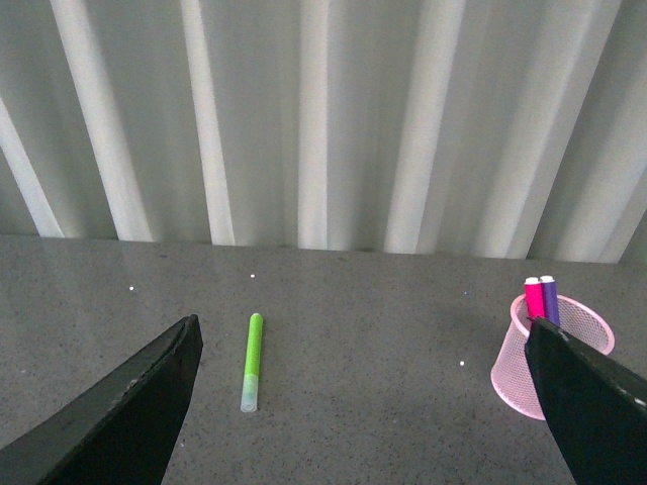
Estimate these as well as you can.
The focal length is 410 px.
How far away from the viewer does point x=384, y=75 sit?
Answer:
approximately 55.1 cm
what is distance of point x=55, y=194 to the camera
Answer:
approximately 63.2 cm
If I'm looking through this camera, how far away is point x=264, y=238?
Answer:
approximately 69.9 cm
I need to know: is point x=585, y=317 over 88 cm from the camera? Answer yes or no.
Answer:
no
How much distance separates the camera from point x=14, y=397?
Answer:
approximately 40.5 cm
